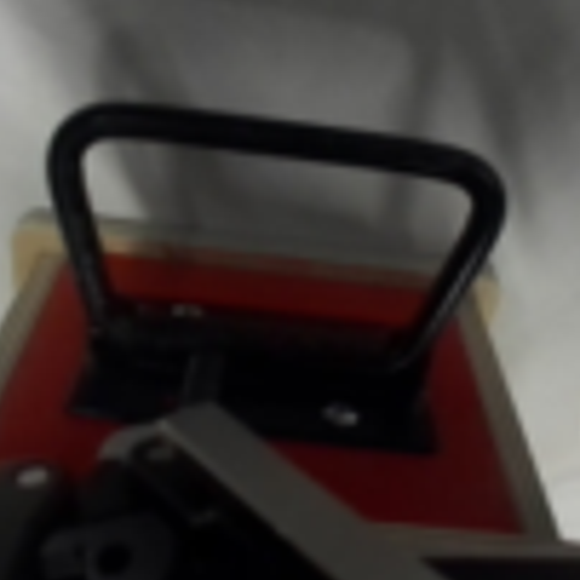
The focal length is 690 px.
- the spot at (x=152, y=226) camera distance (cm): 20.8
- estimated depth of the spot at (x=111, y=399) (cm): 16.0
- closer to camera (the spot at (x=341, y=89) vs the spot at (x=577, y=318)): spot at (x=341, y=89)
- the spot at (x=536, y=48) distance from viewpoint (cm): 18.0
